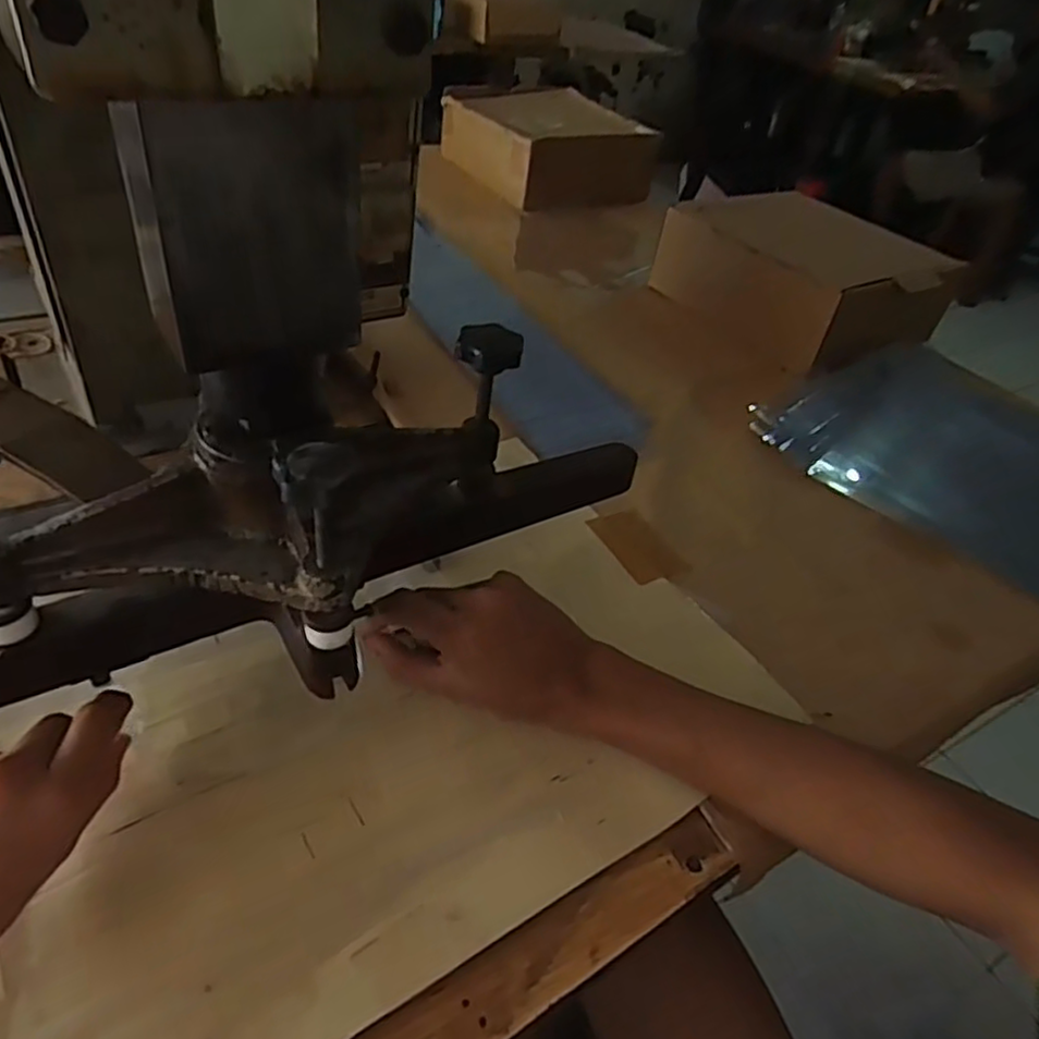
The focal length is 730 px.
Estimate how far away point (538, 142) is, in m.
1.117
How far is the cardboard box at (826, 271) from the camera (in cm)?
85.5
